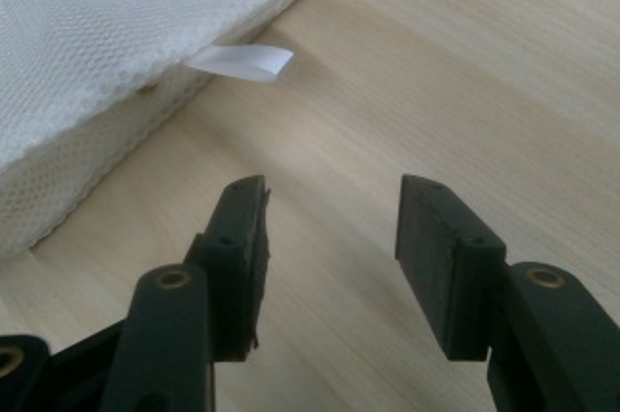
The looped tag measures 1.4 cm across.
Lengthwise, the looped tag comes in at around 3.9 cm.
